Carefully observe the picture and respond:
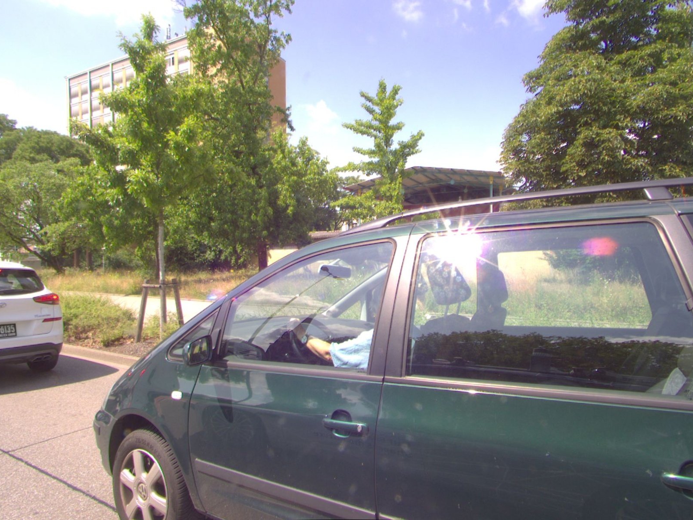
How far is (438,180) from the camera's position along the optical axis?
162 ft

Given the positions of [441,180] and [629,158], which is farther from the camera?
[441,180]

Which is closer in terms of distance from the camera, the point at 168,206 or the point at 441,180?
the point at 168,206

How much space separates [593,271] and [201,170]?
7902mm

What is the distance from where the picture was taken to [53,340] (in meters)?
5.97

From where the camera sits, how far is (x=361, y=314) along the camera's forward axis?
3.36m

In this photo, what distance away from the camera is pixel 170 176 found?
24.4 ft

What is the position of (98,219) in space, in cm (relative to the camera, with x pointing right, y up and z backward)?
(-1118, 176, -1915)

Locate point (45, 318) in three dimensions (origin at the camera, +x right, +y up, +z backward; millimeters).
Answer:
(-4205, -787, -5908)

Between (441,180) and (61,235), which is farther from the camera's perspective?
(441,180)

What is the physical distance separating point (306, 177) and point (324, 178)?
2.88 feet

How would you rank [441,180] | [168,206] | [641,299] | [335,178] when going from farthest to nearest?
[441,180] → [335,178] → [168,206] → [641,299]

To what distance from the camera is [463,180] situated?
4533 centimetres

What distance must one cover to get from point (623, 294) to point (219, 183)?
8.09 metres

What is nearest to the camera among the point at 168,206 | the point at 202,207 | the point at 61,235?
the point at 168,206

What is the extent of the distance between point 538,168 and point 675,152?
410cm

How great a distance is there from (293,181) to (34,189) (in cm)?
2149

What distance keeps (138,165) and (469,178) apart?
40997 mm

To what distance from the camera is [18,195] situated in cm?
2920

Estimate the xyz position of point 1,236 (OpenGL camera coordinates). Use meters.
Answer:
(-23.96, 1.55, -29.54)

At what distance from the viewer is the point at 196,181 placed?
819 centimetres

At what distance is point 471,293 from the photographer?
5.03ft

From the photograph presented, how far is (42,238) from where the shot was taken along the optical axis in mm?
30001
